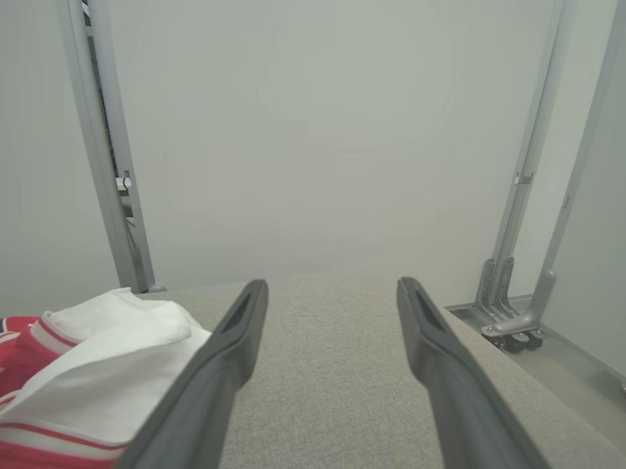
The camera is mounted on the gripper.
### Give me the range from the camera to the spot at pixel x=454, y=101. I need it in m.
That's 0.753 m.

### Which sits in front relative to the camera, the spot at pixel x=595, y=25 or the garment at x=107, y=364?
It's the garment at x=107, y=364.

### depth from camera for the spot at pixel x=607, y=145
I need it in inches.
Maybe 26.0 in.

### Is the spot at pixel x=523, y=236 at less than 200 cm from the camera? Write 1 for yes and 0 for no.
1

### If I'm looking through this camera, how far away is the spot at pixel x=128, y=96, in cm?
Looks like 60.0 cm.

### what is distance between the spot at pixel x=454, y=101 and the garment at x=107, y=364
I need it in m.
~0.829 m

